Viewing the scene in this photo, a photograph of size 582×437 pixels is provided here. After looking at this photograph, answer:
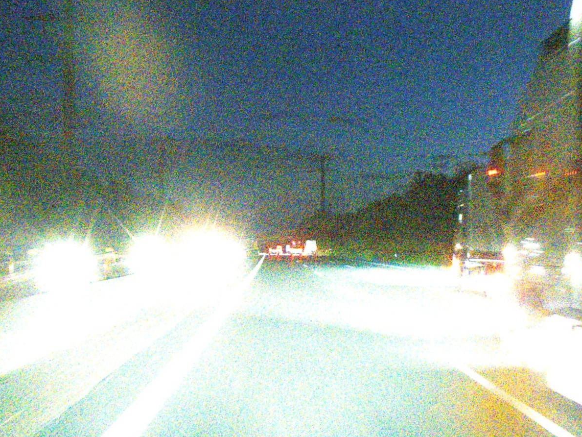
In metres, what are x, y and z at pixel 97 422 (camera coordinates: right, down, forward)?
(-1.65, 1.66, 6.72)

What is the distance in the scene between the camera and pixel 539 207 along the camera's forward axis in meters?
8.32

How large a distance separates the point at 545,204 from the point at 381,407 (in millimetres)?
2813

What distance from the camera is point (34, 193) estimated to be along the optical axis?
79.7 metres

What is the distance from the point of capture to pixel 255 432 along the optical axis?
6407mm

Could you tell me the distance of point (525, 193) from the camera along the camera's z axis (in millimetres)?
8381

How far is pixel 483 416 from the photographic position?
7.06 m

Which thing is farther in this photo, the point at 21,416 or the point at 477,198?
the point at 477,198

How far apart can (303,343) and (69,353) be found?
3542 millimetres

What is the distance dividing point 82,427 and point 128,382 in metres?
2.15

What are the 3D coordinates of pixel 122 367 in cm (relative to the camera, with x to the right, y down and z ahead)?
(-209, 176, 977)

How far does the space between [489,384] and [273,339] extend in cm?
488

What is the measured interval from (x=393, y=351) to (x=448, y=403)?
12.6 ft

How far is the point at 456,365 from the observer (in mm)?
10190

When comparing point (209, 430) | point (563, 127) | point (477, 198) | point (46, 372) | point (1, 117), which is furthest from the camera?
point (1, 117)

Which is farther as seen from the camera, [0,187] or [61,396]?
[0,187]

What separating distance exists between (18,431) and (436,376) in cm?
490

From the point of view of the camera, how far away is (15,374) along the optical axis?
30.3ft

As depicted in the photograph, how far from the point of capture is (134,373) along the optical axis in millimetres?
9253

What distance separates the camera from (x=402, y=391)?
8.27 meters

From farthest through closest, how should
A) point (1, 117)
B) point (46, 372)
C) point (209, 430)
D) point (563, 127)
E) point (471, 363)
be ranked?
point (1, 117), point (471, 363), point (46, 372), point (563, 127), point (209, 430)

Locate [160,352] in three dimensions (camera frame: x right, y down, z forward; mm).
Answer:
(-1849, 1806, 11135)

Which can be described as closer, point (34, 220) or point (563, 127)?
point (563, 127)
